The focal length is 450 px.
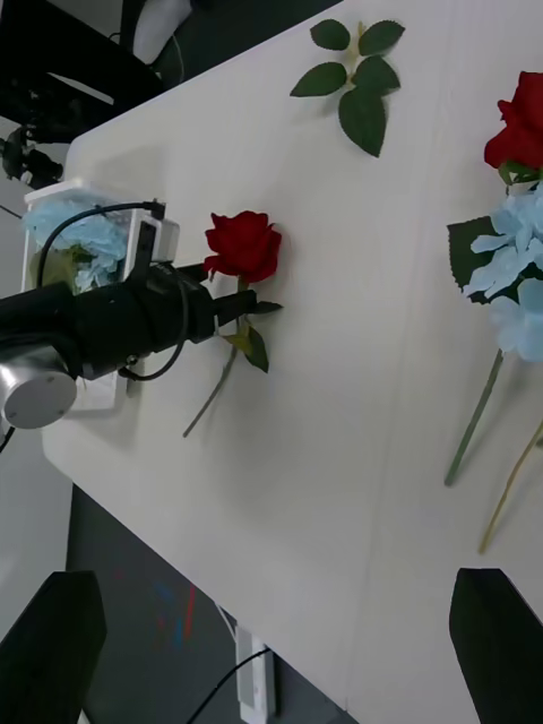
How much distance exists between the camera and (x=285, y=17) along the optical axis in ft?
5.114

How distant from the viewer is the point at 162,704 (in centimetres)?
194.5

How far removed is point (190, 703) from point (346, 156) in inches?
84.19

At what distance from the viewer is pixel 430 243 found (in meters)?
0.394

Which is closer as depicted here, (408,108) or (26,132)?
(408,108)

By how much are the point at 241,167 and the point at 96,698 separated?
289.2cm

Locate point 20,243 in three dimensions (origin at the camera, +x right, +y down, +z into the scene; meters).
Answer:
(-1.176, -0.576, 2.118)

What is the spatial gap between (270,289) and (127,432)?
0.392m

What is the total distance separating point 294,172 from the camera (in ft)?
1.671

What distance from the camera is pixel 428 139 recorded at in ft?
1.304

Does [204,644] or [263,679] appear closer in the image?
[263,679]

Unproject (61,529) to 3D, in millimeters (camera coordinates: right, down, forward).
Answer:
(-1202, 980, 2596)

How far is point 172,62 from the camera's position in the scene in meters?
2.052

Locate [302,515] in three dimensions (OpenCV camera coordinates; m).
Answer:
(0.040, 0.166, 0.487)

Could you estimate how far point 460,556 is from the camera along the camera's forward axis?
1.205ft

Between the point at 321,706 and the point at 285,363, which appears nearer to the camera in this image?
the point at 285,363

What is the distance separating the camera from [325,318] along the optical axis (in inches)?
18.57

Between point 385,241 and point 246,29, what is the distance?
5.742 ft

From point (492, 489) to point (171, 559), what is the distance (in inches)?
19.04

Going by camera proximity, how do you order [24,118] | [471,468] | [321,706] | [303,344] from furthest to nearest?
[321,706] → [24,118] → [303,344] → [471,468]

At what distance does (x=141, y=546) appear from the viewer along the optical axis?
2.093 metres

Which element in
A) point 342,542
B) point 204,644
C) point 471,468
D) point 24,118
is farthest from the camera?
point 204,644

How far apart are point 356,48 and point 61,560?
2.963 m
